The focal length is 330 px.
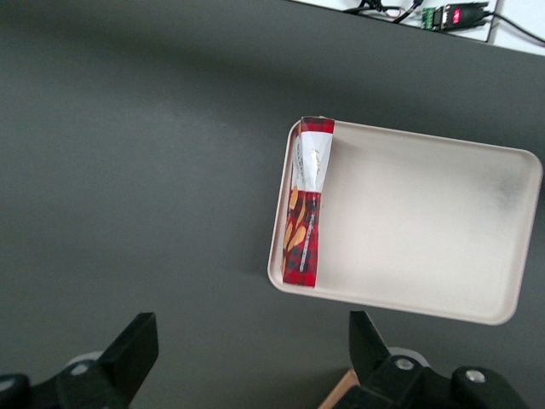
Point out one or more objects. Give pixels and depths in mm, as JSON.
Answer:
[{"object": "red cookie box", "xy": [306, 213], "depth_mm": 405}, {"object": "cream tray", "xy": [417, 230], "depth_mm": 502}]

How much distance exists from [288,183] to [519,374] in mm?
460

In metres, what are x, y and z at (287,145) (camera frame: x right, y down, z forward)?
(0.019, -0.096, 0.498)

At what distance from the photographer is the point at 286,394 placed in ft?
1.72

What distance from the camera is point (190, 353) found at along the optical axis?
0.53m

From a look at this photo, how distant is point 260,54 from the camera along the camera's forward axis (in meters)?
0.50

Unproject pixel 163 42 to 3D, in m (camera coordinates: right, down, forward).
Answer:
(-0.170, -0.256, 0.504)

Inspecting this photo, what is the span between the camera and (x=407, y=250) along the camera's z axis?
0.50m

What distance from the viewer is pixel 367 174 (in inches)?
19.75

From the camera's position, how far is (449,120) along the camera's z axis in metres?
0.49

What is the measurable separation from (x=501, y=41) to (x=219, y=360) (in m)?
0.65

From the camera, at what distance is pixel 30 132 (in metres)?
0.52

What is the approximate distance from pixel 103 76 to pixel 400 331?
0.61 m

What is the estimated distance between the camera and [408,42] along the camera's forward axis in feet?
1.61

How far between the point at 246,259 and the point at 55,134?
360 millimetres
